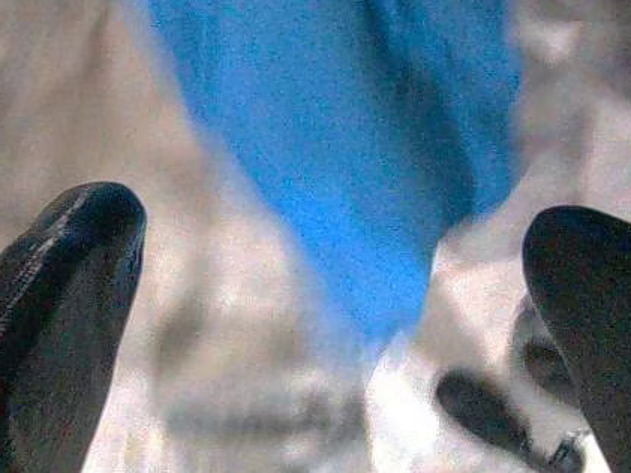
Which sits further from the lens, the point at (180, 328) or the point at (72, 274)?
The point at (180, 328), I'd say.
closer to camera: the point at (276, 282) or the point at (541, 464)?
The point at (541, 464), by the look of it.
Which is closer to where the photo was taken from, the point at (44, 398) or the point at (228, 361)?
The point at (44, 398), by the look of it.
